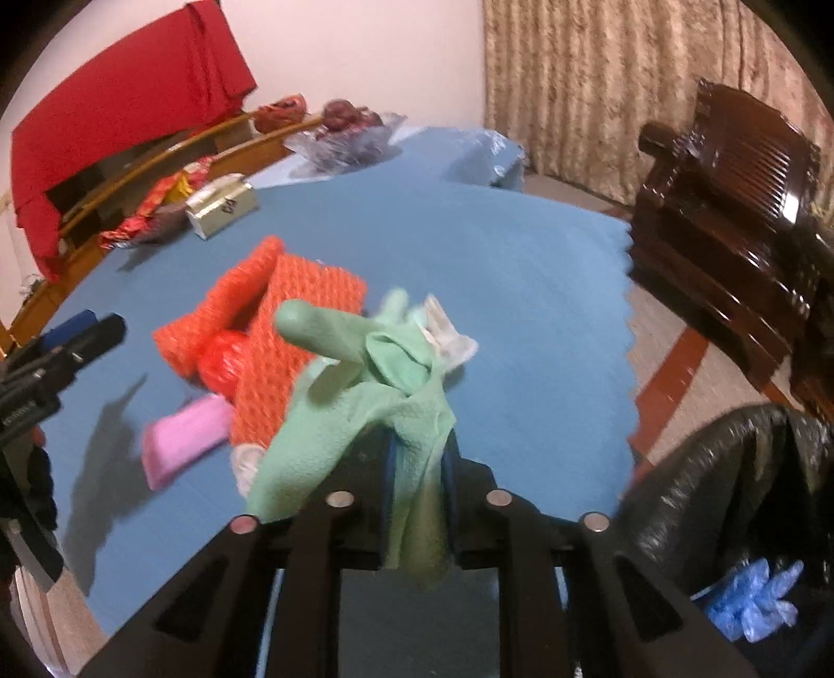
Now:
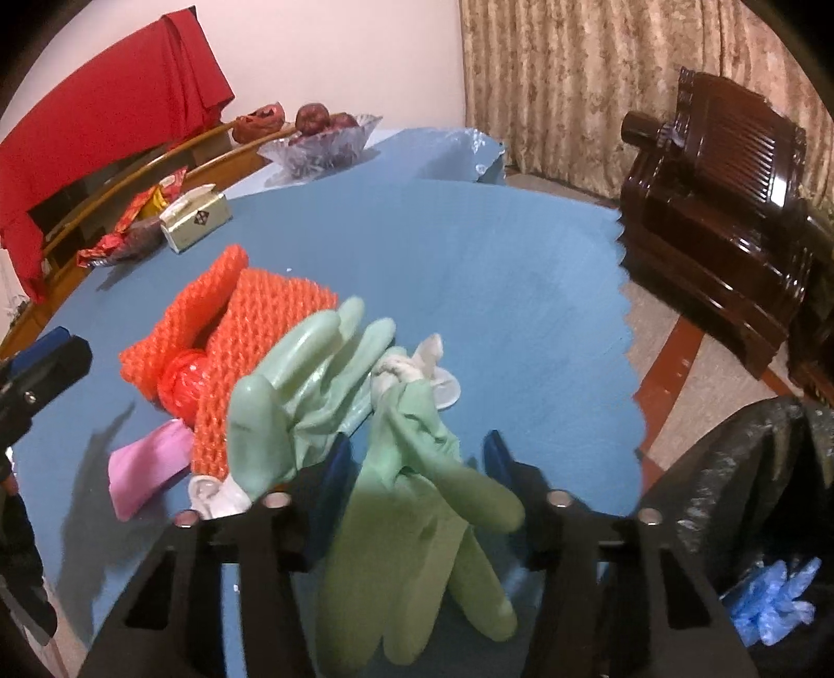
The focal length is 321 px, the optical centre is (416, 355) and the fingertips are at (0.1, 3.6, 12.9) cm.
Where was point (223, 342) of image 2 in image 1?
[264, 324]
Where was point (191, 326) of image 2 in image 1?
[230, 309]
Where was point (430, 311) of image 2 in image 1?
[453, 305]
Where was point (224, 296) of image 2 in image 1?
[262, 282]
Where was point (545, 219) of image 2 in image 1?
[561, 228]
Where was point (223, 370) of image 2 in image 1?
[265, 350]
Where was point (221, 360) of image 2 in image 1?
[262, 340]
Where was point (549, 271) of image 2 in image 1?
[562, 277]
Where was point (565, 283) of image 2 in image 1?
[576, 289]
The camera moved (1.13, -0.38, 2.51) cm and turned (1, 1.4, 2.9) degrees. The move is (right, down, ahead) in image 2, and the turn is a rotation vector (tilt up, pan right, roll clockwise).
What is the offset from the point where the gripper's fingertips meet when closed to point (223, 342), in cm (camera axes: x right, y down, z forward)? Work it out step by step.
In image 1: (264, 324)
Lens distortion: too large to triangulate
Estimated depth ≈ 15.5 cm
Right of the camera ≈ -10.7 cm
Down from the camera ≈ -0.7 cm
Offset = (right, down, depth) − fingertips = (-10.7, -0.7, 15.5) − (0.1, 3.6, 12.9) = (-10.8, -4.3, 2.6) cm
If I closed now, would that point be between the fingertips? no
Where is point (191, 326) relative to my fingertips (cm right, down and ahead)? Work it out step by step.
In image 1: (230, 309)
Lens distortion: too large to triangulate
Estimated depth ≈ 18.9 cm
Right of the camera ≈ -16.2 cm
Down from the camera ≈ -2.1 cm
Offset = (right, down, depth) − fingertips = (-16.2, -2.1, 18.9) − (0.1, 3.6, 12.9) = (-16.3, -5.7, 6.0) cm
If I closed now, would that point be between the fingertips? no
